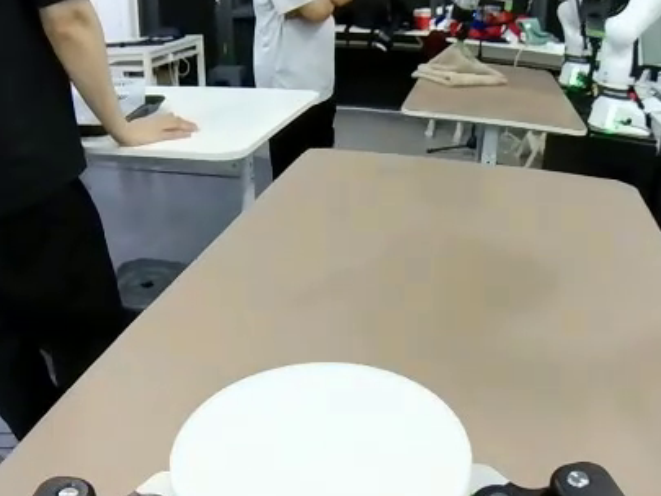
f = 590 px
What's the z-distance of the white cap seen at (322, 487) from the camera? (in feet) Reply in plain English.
0.3 ft, roughly.

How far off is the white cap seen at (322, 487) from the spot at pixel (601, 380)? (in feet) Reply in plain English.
roughly 1.5 ft

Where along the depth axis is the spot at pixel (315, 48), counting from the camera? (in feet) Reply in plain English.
6.9 ft.

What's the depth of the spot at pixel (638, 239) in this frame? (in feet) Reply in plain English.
Depth: 2.5 ft.

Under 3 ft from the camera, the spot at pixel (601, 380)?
yes

